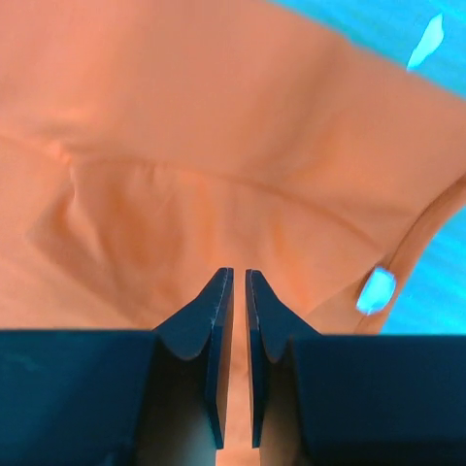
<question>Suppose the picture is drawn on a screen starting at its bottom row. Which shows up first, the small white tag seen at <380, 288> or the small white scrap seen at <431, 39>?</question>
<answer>The small white tag</answer>
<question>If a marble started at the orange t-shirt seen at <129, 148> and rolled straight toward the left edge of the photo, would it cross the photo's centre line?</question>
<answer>No</answer>
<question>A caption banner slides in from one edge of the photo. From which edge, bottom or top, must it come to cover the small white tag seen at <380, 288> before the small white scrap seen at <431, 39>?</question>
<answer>Bottom</answer>
